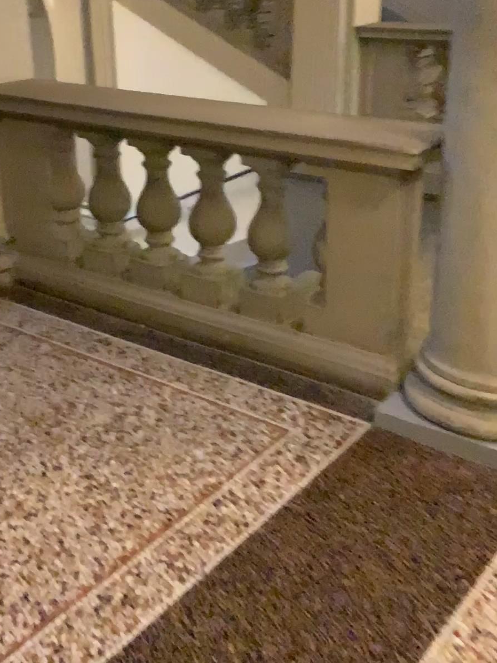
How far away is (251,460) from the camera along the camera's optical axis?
104 inches

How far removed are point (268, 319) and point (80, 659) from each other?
1546 mm

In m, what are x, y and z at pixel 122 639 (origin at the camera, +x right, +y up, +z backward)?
(-0.28, -0.67, -2.00)

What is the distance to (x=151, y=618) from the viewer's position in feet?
6.75

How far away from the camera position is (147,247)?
3498mm

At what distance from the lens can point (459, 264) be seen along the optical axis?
2.52 metres

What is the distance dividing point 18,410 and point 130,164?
3.60 feet

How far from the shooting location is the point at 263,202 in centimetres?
313

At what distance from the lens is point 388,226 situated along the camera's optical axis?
9.14 ft

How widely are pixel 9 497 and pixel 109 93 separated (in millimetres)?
1623

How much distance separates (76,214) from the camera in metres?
3.64

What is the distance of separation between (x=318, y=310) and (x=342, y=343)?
0.16 meters

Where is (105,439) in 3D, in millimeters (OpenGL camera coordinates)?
(-438, -329, -2741)

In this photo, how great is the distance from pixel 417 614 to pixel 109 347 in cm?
165

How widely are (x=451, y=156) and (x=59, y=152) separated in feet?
5.77

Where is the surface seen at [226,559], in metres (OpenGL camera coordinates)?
(-0.06, -0.56, -2.24)

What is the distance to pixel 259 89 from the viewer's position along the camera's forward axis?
11.0ft

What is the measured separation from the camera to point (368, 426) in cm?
280
